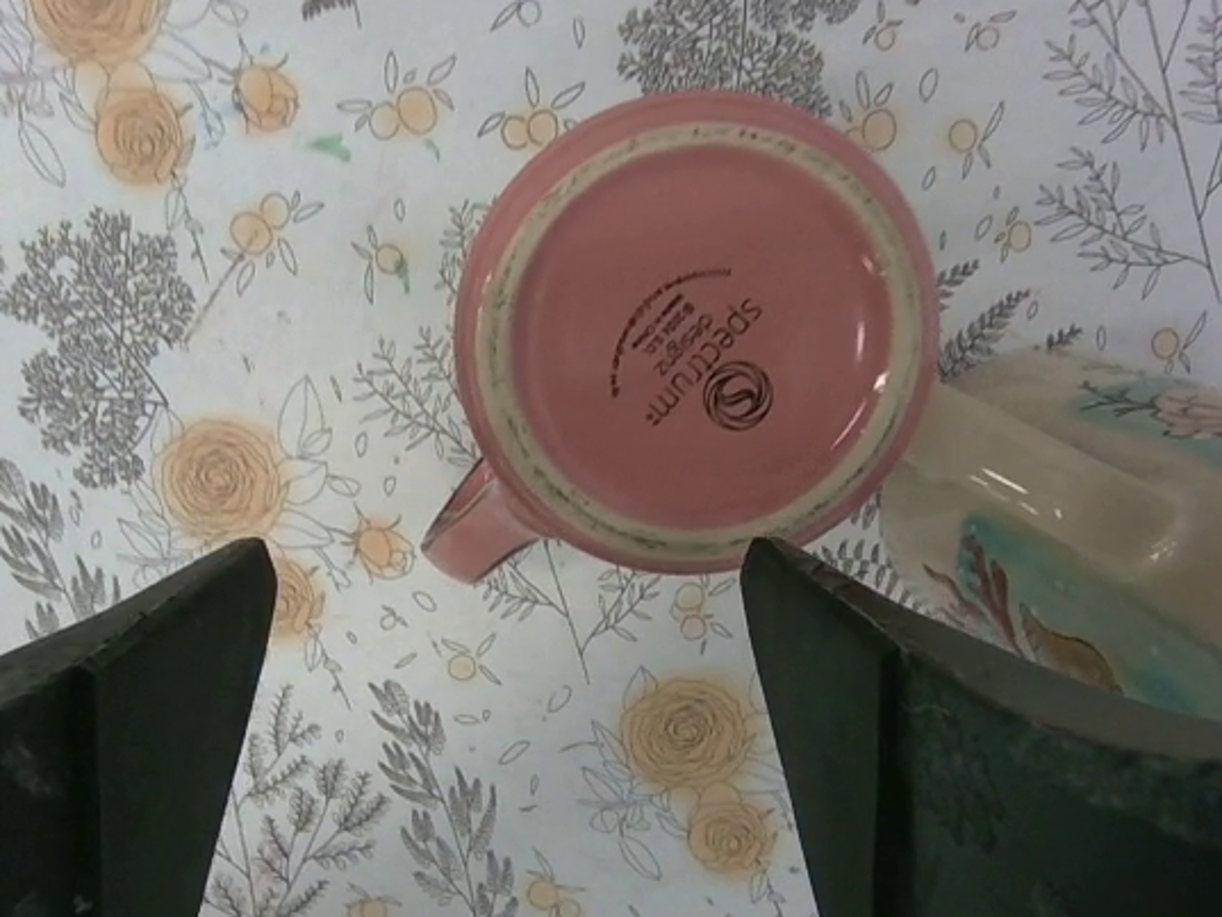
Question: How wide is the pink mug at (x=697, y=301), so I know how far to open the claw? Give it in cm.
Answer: approx. 8.2 cm

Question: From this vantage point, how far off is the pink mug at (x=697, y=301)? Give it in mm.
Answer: approx. 154 mm

